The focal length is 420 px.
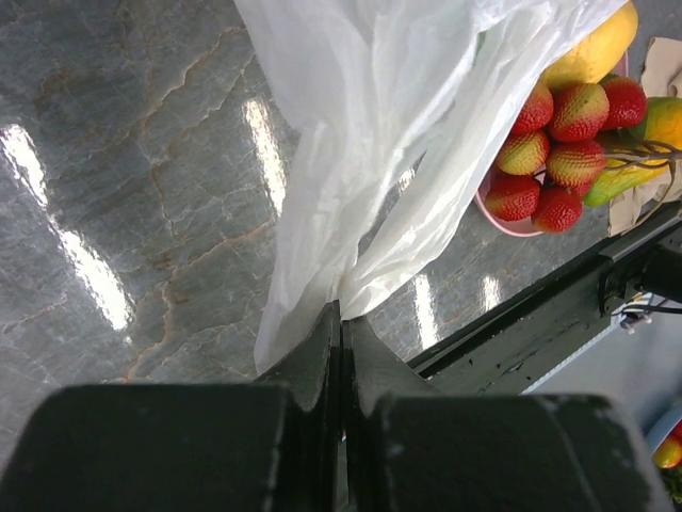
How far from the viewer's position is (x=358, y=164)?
0.469 feet

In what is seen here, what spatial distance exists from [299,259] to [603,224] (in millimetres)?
470

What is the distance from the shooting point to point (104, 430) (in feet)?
0.10

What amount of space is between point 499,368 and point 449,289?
153 millimetres

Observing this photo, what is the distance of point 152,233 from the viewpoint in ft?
0.79

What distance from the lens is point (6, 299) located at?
216 millimetres

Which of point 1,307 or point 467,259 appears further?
point 467,259

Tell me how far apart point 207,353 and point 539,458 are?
28.2cm

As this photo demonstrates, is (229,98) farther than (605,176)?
No

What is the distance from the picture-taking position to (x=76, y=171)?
0.21m

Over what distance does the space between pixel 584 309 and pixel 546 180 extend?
0.29 meters

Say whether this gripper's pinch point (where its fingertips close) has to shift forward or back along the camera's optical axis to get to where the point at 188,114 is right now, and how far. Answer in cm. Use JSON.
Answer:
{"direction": "forward", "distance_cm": 8.1}

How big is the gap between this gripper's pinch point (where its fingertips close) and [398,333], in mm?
235

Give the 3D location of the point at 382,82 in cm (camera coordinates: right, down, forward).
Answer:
(1.2, -5.8, 13.9)

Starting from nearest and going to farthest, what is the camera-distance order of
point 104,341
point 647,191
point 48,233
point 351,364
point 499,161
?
point 351,364 → point 48,233 → point 104,341 → point 499,161 → point 647,191

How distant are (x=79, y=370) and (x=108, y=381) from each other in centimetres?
1.8

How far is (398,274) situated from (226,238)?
0.517ft

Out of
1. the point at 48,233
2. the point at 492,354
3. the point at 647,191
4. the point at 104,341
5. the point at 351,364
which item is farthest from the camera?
the point at 647,191

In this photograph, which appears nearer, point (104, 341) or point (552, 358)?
point (104, 341)

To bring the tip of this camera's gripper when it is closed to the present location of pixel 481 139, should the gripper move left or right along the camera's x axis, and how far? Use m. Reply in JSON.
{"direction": "right", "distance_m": 0.046}

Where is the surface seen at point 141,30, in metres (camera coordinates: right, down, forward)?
(-0.103, -0.114, 0.207)

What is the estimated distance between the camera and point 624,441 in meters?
0.03

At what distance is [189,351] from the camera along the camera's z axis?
0.28m

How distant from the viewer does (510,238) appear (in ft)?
1.35

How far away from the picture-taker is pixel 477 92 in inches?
5.47

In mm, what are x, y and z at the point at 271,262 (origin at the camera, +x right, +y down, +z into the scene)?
(-52, 4, 287)

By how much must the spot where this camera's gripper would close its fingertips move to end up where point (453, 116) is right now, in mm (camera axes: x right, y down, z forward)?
(37, -65, -11)
